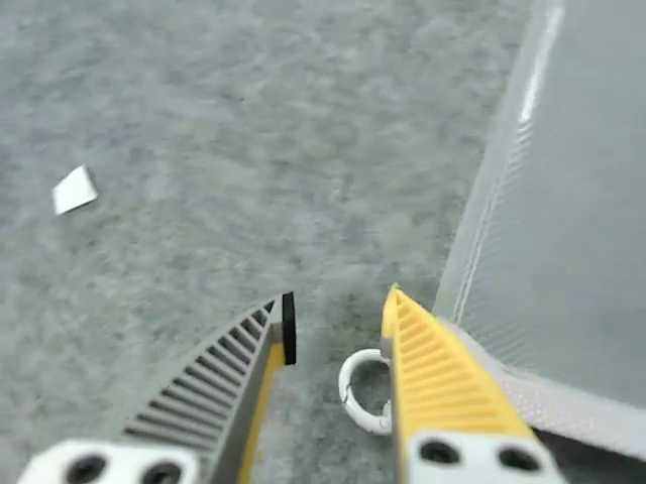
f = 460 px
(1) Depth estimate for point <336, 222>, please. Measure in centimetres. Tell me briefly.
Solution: In camera coordinates, point <336, 222> has a depth of 14.1 centimetres.
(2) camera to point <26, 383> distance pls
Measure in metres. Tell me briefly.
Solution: The z-distance from the camera to point <26, 383> is 0.150 metres.
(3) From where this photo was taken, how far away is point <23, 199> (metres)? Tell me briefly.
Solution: From where the picture was taken, point <23, 199> is about 0.158 metres away.
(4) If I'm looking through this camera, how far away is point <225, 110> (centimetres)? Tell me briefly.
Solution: The distance from the camera to point <225, 110> is 15.1 centimetres.
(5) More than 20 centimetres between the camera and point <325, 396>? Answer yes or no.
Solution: no
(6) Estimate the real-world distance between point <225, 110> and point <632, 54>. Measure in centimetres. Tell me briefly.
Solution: distance from point <225, 110> to point <632, 54> is roughly 12.4 centimetres
